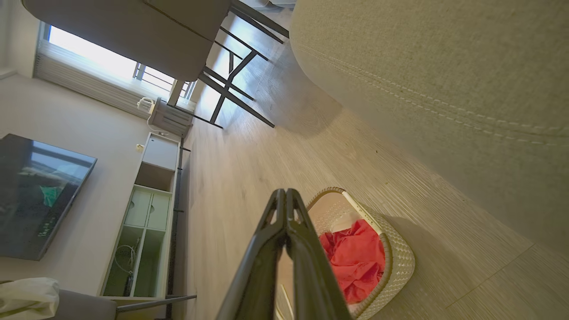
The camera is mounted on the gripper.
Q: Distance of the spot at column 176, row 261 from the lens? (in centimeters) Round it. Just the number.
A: 192
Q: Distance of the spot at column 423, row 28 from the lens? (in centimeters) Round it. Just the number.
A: 17
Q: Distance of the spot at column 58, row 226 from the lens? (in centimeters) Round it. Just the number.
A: 167
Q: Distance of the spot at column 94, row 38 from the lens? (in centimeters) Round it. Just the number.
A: 70
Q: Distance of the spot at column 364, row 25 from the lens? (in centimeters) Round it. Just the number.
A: 23
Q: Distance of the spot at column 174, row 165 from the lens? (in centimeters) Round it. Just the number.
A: 238
